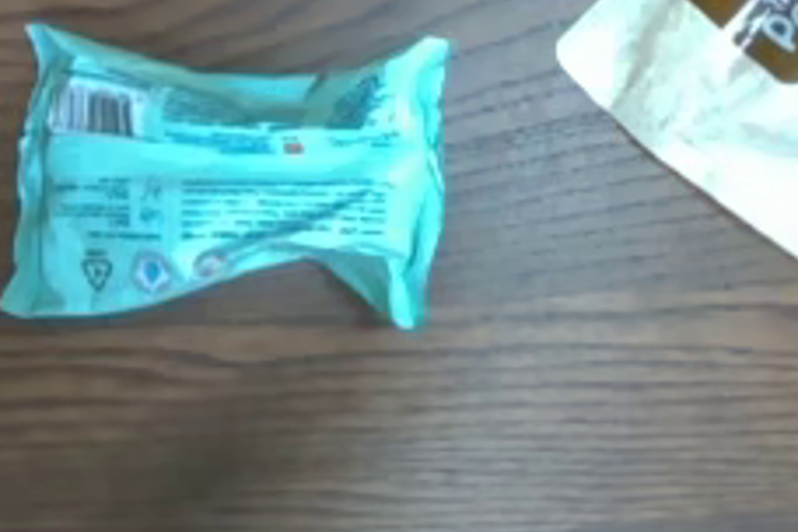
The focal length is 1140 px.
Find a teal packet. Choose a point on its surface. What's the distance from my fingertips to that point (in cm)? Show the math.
Where the fingertips would meet: pixel (496, 507), depth ≈ 9.5 cm
Teal packet: pixel (201, 176), depth ≈ 31.9 cm
Ahead = object depth − fingertip depth = 31.9 − 9.5 = 22.4 cm
Right of the fingertips ≈ -8.5 cm
Down from the fingertips ≈ -1.4 cm
Distance = √(ahead² + right² + down²) = √(22.4² + (-8.5)² + (-1.4)²) = 24.0 cm
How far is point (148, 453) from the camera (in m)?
0.341
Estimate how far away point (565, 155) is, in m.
0.368
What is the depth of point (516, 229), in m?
0.364
